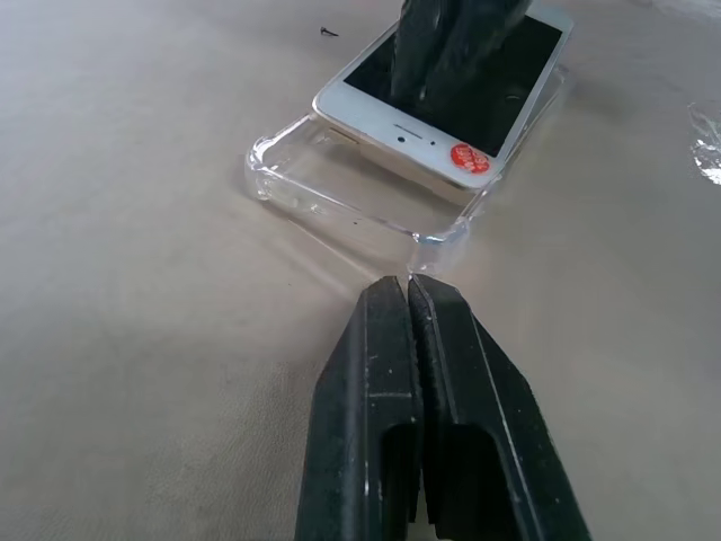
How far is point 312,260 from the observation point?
0.114 metres

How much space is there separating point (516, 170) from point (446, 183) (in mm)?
46

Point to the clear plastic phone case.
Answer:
[337,203]

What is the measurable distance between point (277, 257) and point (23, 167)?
68 millimetres

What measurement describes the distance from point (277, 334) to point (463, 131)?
7.8 cm

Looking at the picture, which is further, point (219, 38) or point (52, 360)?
point (219, 38)

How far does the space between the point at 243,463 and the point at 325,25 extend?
0.146 m

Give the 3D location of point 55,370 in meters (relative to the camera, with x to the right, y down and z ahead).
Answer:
(-0.063, 0.020, 0.091)

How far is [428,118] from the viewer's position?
0.127 m

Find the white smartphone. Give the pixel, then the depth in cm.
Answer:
(451, 97), 13.1 cm

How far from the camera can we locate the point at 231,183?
12.6 centimetres

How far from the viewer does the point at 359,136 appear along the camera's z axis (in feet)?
0.389

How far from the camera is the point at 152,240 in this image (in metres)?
0.111

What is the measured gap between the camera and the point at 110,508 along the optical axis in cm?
7.5

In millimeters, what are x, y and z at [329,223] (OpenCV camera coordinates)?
(-8, -13, 121)

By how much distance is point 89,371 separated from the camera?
0.091 meters

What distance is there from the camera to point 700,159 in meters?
0.155

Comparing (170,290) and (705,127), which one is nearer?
(170,290)

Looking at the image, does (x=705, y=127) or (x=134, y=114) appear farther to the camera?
(x=705, y=127)
